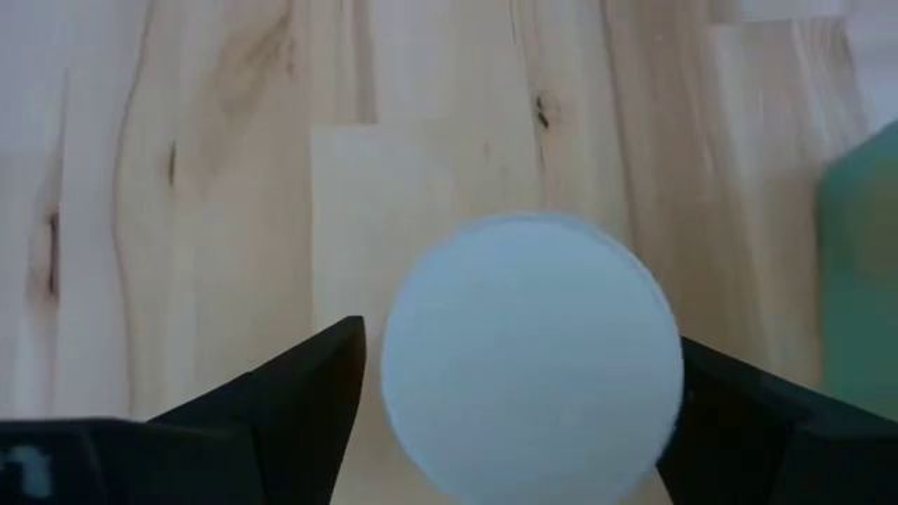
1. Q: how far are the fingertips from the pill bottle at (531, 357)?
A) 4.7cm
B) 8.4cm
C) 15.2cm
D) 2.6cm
A
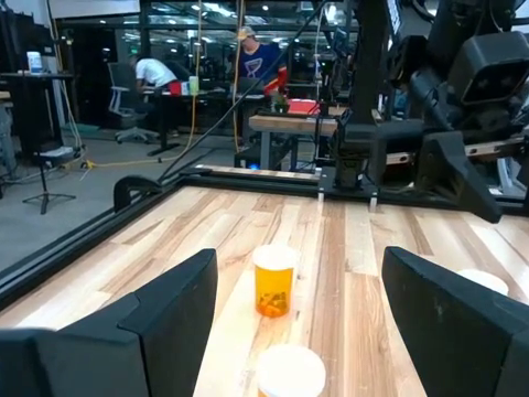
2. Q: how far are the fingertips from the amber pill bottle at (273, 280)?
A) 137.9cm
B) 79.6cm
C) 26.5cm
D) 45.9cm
C
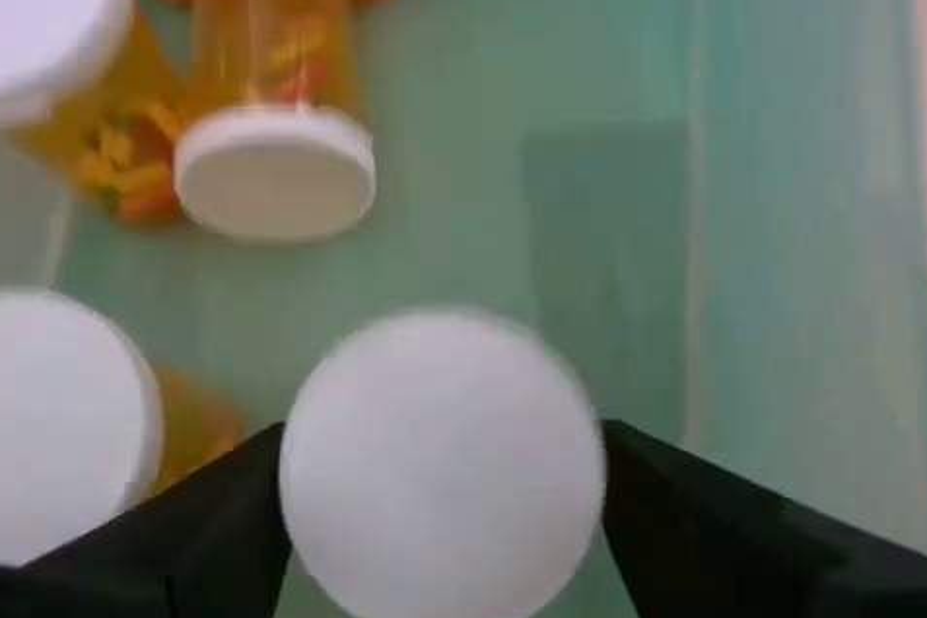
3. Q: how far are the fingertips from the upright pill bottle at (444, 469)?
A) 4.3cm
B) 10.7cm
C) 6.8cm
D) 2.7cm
D
